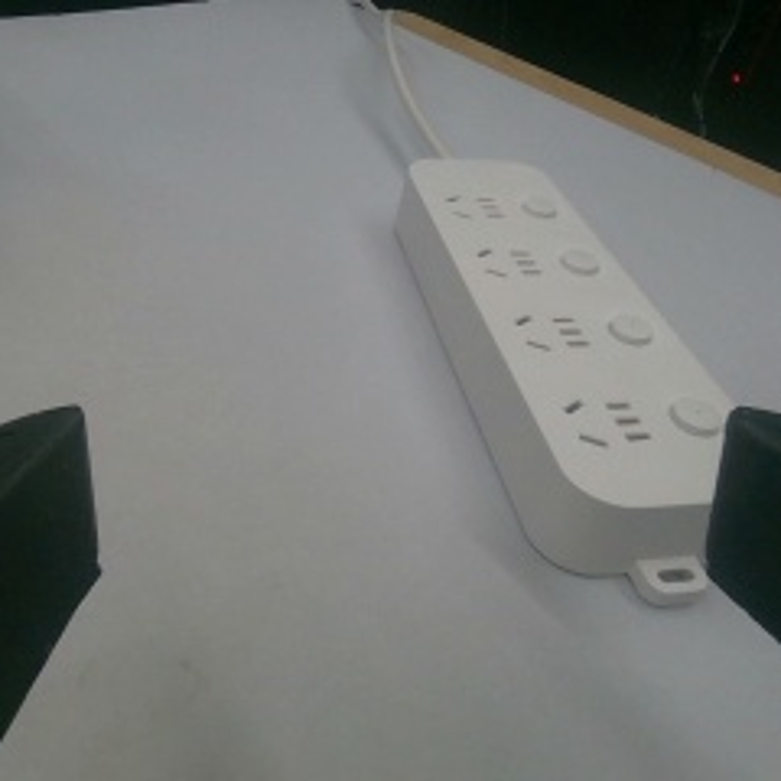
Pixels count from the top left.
Pushed sideways the short way to the frame's border, which border does the white power strip seen at [603, 405] hit, right or left?
(a) right
(b) left
a
Which way should the round white button seen at [538, 206] slide to get farther from the centre of the photo, left or right?
(a) left
(b) right
b
If the camera panned right, would the white power strip seen at [603, 405]'s distance from the centre of the view grow?
(a) no
(b) yes
a
For someone behind the camera facing the same way, is the round white button seen at [538, 206] on their left-hand side?
(a) no
(b) yes
a
